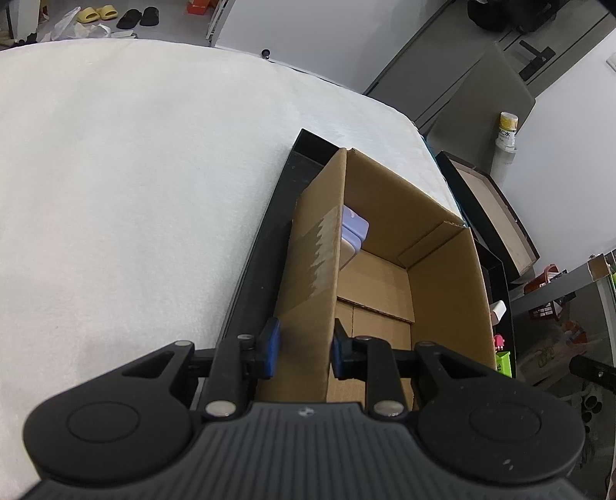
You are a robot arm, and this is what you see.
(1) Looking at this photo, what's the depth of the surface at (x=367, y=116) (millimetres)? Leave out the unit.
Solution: 479
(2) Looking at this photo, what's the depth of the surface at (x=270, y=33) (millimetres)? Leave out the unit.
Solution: 1064
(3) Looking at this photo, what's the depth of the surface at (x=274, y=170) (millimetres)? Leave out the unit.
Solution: 301
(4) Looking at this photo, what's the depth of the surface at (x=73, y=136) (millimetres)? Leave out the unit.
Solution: 195
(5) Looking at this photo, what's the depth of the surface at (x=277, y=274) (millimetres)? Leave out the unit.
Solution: 229
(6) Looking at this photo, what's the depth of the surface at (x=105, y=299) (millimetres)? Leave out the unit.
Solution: 164
